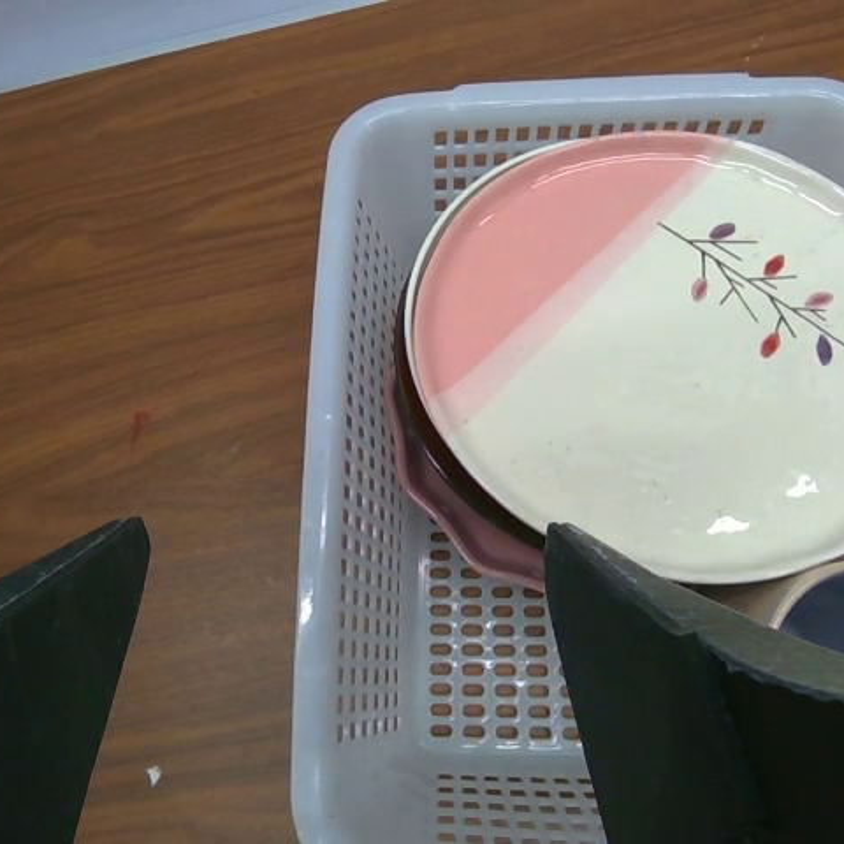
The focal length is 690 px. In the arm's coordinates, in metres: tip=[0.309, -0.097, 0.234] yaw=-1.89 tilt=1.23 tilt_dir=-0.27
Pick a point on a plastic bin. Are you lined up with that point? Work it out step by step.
Plastic bin: pixel (433, 734)
Where the gripper would land if lowered vertically: (402, 632)
Error right in the image ≈ 0.013 m
Error up in the image ≈ -0.046 m
Image right, in the arm's axes = (cos(yaw), sin(yaw)) = (cos(-1.89), sin(-1.89)) = (-0.314, -0.949)
Image up, in the arm's axes = (-sin(yaw), cos(yaw)) = (0.949, -0.314)
Move = error right × image right + error up × image up = 0.013 × (-0.314, -0.949) + (-0.046) × (0.949, -0.314) = (-0.048, 0.002) m
Goal = tip + move = (0.309, -0.097) + (-0.048, 0.002) = (0.261, -0.095) m
Distance to move = √((-0.048)² + 0.002²) = 0.048 m
Lined up (within 0.02 m)? 0.048 ≥ 0.02, so no
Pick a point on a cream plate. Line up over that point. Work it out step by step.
Cream plate: pixel (669, 338)
Where the gripper would land if lowered vertically: (402, 632)
Error right in the image ≈ 0.116 m
Error up in the image ≈ 0.107 m
Image right, in the arm's axes = (cos(yaw), sin(yaw)) = (cos(-1.89), sin(-1.89)) = (-0.314, -0.949)
Image up, in the arm's axes = (-sin(yaw), cos(yaw)) = (0.949, -0.314)
Move = error right × image right + error up × image up = 0.116 × (-0.314, -0.949) + 0.107 × (0.949, -0.314) = (0.065, -0.144) m
Goal = tip + move = (0.309, -0.097) + (0.065, -0.144) = (0.374, -0.241) m
Distance to move = √(0.065² + (-0.144)²) = 0.158 m
Lined up before the move (within 0.02 m)? 0.158 ≥ 0.02, so no
